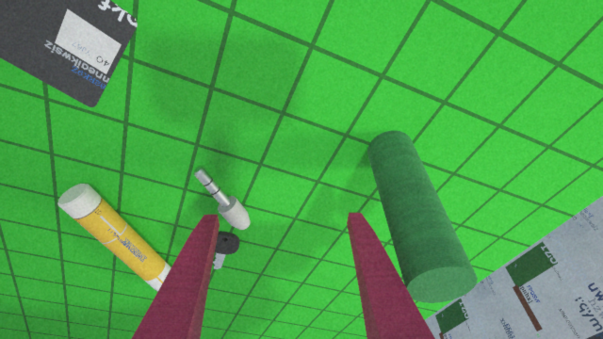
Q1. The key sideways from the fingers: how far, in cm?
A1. 4.4 left

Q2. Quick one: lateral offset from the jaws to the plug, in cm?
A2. 3.5 left

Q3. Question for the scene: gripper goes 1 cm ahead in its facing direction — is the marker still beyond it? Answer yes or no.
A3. yes

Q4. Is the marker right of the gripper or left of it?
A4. left

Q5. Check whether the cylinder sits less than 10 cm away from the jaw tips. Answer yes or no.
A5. yes

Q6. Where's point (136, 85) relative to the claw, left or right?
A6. left

